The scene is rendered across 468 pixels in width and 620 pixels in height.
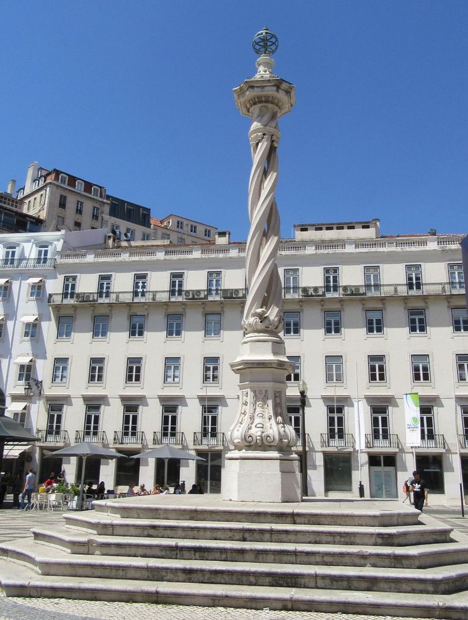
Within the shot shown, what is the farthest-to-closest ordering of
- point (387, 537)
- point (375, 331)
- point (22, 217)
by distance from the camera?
point (22, 217)
point (375, 331)
point (387, 537)

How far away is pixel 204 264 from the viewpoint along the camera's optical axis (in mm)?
36531

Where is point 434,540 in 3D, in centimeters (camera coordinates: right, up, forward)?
(256, -294, 727)

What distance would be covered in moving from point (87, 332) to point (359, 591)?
32340 mm

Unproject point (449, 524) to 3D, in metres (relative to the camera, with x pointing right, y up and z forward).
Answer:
(6.47, -6.45, 17.16)

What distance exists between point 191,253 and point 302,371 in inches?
418

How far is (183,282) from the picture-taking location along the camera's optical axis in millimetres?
36500

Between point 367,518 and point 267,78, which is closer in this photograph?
point 367,518

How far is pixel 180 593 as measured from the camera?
591 cm

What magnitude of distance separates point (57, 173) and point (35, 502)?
40329mm

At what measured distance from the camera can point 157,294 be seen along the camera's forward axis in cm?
3612

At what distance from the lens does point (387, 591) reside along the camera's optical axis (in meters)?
5.93

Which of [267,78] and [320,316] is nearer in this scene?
[267,78]

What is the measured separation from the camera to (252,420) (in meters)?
9.57

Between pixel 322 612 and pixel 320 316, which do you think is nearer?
pixel 322 612

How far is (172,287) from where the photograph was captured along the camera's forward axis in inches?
1439

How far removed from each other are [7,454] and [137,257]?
570 inches

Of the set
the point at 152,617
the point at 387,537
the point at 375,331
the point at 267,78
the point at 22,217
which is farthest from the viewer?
the point at 22,217

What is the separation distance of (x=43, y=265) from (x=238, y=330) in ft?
47.5

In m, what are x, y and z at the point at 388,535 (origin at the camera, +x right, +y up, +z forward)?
(1.81, -2.64, 6.69)

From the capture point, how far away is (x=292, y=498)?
9180 mm

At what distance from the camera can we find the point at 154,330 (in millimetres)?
35688

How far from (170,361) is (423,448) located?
1527 centimetres
